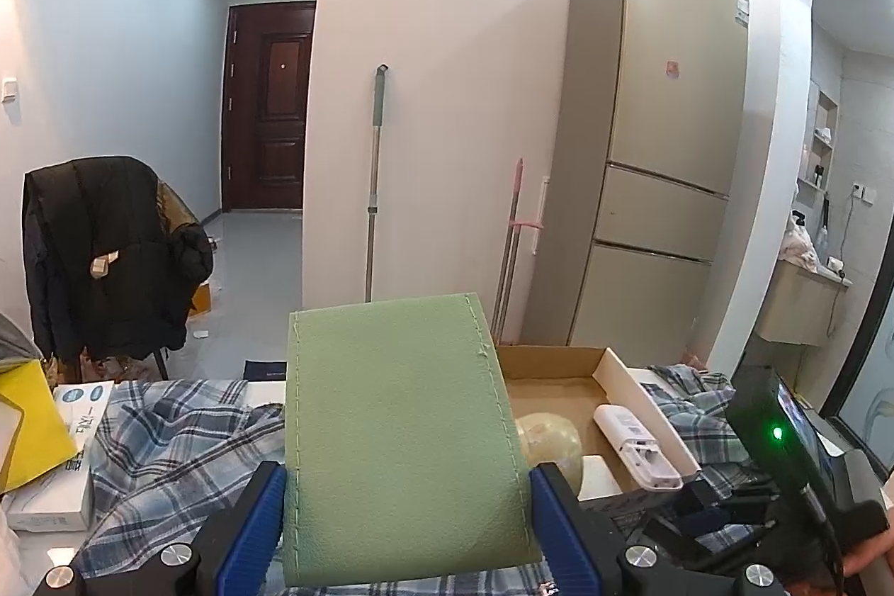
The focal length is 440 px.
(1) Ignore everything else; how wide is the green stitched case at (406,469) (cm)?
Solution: 6.5 cm
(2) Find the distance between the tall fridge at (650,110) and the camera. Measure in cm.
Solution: 99.2 cm
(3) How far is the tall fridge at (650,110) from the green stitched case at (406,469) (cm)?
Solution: 135.9 cm
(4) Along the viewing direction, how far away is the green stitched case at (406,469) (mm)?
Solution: 112 mm
